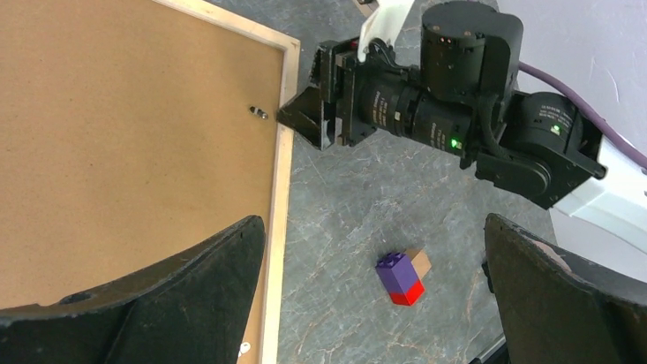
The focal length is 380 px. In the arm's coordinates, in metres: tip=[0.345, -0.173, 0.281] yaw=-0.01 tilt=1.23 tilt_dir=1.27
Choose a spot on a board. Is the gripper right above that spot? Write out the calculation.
Board: pixel (141, 160)
Where the gripper would land: (194, 251)
Gap right in the image ≈ -0.052 m
Gap up in the image ≈ 0.076 m
Image right, in the arm's axes = (cos(yaw), sin(yaw)) = (cos(-0.01), sin(-0.01)) = (1.000, -0.010)
Image up, in the arm's axes = (-sin(yaw), cos(yaw)) = (0.010, 1.000)
Move = gap right × image right + gap up × image up = -0.052 × (1.000, -0.010) + 0.076 × (0.010, 1.000) = (-0.051, 0.077) m
New position = tip + move = (0.345, -0.173) + (-0.051, 0.077) = (0.294, -0.096) m
Distance to move = √((-0.051)² + 0.077²) = 0.092 m
Lined up (within 0.02 m)? 0.092 ≥ 0.02, so no
